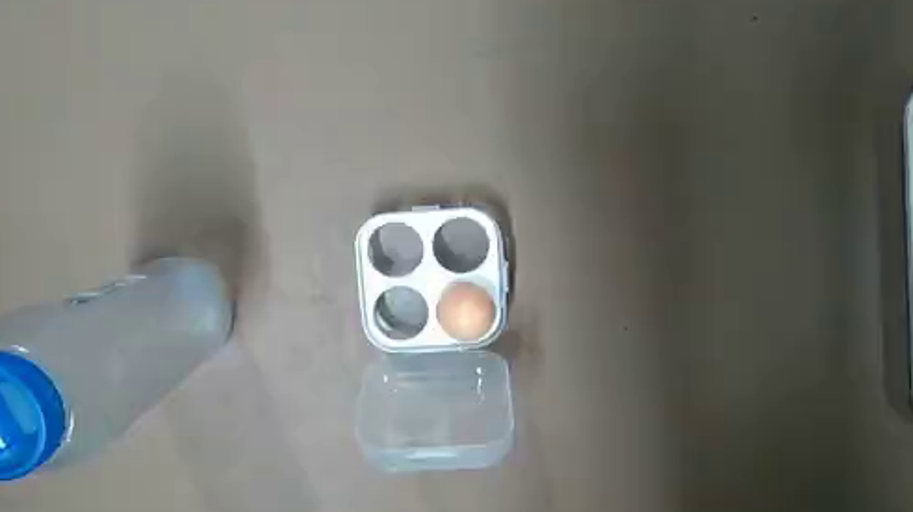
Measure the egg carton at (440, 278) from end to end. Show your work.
True span ≈ 10.7 cm
Endpoints: (359, 285), (507, 273)
Apparent span = √((507 − 359)² + (285 − 273)²) = 148 px
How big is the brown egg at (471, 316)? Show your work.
True span ≈ 4.2 cm
Endpoints: (445, 290), (487, 332)
Apparent span = √((487 − 445)² + (332 − 290)²) = 59 px
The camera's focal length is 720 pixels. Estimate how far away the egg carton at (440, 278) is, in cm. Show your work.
Distance from the camera = focal length × true span / apparent span = 720 × 10.7 / 148 = 52.1 cm
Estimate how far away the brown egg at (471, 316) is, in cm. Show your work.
Distance from the camera = focal length × true span / apparent span = 720 × 4.2 / 59 = 51.3 cm
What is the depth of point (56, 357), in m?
0.358
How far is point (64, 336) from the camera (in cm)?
37.0
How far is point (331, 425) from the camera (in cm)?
58.6
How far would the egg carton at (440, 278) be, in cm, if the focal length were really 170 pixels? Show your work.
Distance from the camera = focal length × true span / apparent span = 170 × 10.7 / 148 = 12.3 cm
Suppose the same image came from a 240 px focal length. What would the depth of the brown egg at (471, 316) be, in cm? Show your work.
Distance from the camera = focal length × true span / apparent span = 240 × 4.2 / 59 = 17.1 cm
